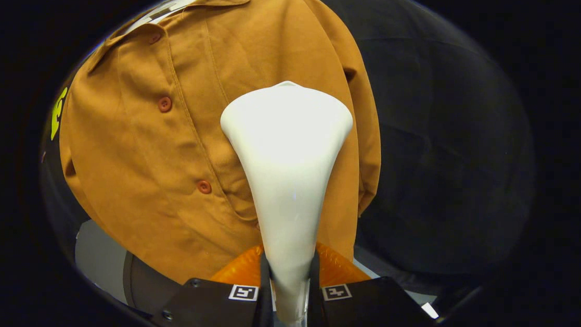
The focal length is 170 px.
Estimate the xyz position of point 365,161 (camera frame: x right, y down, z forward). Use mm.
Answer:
(112, -4, 239)

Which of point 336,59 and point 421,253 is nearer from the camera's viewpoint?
point 336,59

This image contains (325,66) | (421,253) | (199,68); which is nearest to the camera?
(199,68)

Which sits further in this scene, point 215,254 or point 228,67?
point 215,254

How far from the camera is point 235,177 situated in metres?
0.155

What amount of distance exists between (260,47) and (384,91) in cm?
51.2

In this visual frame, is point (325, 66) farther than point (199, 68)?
Yes

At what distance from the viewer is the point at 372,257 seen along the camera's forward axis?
761 millimetres

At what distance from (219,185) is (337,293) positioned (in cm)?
14.1

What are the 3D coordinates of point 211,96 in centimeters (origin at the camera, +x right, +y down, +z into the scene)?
(-7.0, -7.0, 13.1)

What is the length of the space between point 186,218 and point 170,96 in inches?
5.83

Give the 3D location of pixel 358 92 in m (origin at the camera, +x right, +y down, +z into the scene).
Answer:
(0.086, -0.105, 0.190)

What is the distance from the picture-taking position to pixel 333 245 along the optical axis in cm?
23.3

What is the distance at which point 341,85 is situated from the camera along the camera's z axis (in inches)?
6.54

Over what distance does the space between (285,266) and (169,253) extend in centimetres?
18.4

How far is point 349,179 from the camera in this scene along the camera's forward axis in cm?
20.3

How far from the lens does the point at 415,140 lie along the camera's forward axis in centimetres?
44.3

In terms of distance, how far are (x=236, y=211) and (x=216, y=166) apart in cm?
5.8

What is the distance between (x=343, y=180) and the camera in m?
0.200

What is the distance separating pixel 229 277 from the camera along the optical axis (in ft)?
0.246

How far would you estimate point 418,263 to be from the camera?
1.624 ft

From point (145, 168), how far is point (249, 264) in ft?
0.477

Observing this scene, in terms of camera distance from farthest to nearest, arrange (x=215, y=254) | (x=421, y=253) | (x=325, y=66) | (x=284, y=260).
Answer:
1. (x=421, y=253)
2. (x=215, y=254)
3. (x=325, y=66)
4. (x=284, y=260)
